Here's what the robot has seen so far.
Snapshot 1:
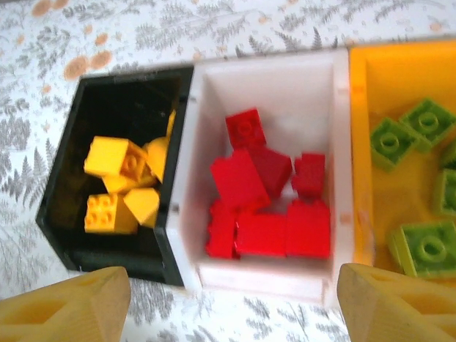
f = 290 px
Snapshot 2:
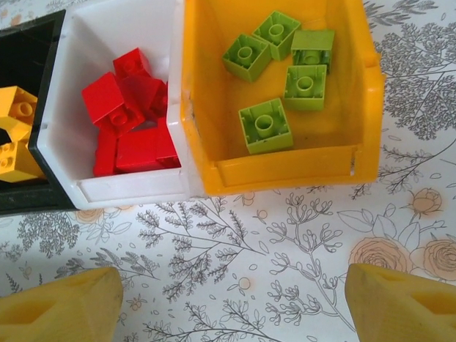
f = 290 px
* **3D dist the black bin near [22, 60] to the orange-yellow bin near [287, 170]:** 32 centimeters.
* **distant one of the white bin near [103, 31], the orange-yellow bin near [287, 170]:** The white bin.
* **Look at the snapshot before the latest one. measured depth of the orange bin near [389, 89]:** 22 centimeters.
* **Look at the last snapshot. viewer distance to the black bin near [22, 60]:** 32 centimeters.
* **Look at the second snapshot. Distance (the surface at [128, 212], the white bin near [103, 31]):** 18 centimeters.
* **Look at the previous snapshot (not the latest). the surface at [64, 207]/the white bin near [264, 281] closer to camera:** The white bin near [264, 281].
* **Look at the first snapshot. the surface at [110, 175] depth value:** 25 centimeters.
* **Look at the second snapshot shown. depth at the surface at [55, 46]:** 25 centimeters.
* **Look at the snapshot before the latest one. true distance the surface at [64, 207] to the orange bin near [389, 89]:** 29 centimeters.
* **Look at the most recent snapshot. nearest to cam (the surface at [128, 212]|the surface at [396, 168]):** The surface at [396, 168].
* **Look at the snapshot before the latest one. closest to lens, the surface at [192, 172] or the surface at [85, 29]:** The surface at [192, 172].
